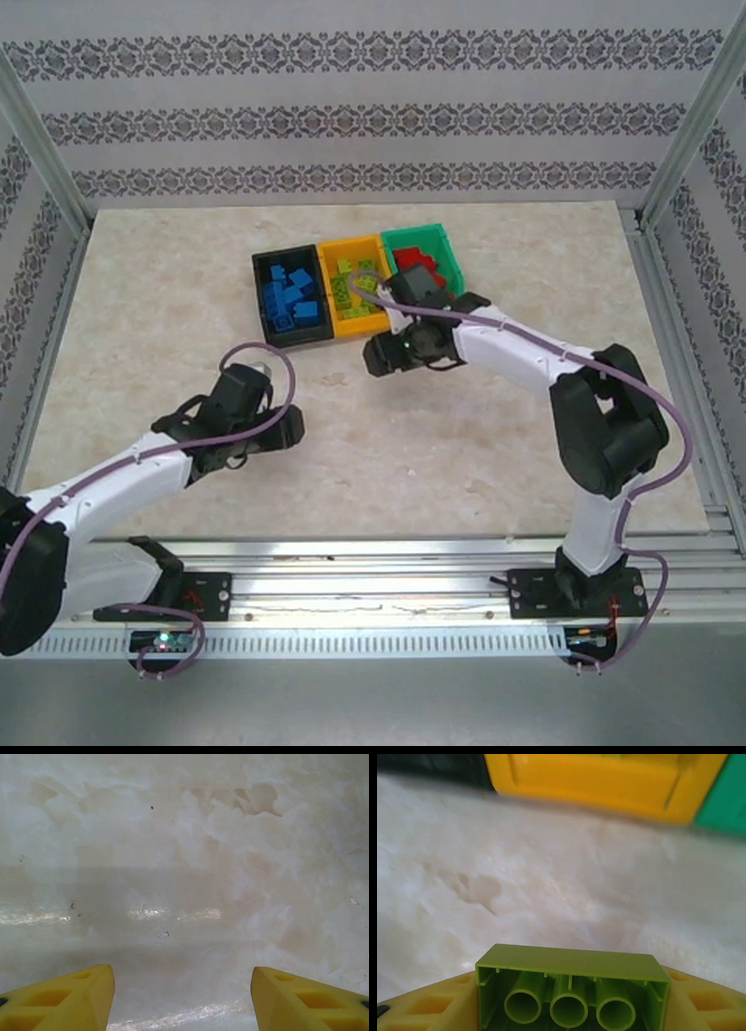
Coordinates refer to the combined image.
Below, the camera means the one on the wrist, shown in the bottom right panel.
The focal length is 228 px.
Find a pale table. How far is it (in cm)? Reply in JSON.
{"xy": [550, 887], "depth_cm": 17.0}
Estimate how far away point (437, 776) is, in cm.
15.1
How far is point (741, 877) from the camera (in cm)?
14.5
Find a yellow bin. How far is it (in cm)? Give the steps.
Location: (596, 780)
Endpoints: (495, 789), (709, 789)
Size in the image = 709 - 495 = 214 px
Actual size ≈ 11.9 cm
Distance from the camera = focal length · actual size / size in the image = 228 · 11.9 / 214 = 12.7 cm
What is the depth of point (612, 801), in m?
0.129
